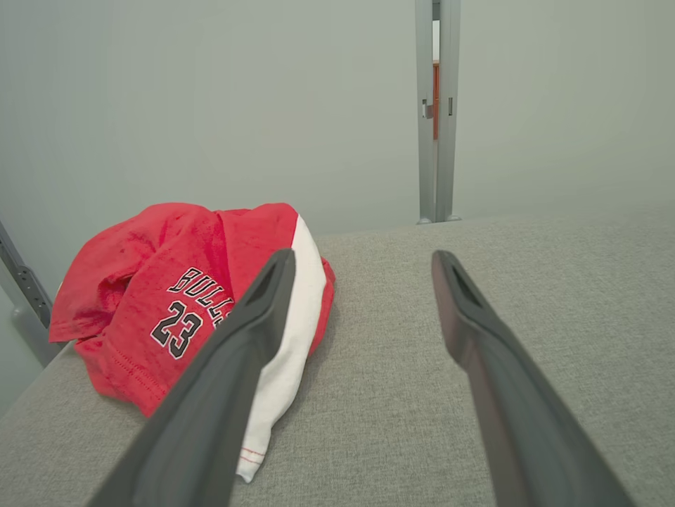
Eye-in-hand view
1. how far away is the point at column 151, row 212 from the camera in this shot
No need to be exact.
From the viewpoint of this photo, the point at column 151, row 212 is 362mm away.
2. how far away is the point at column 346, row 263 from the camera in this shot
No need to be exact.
The distance between the lens and the point at column 346, row 263 is 397mm.
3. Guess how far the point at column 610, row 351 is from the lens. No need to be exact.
The camera depth at the point at column 610, row 351 is 240mm.
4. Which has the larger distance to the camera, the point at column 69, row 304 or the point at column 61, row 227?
Comparing the point at column 61, row 227 and the point at column 69, row 304, the more distant object is the point at column 61, row 227.
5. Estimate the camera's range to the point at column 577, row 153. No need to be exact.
The camera is separated from the point at column 577, row 153 by 705mm.
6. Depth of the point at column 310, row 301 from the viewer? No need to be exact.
The camera sees the point at column 310, row 301 at a depth of 281mm.
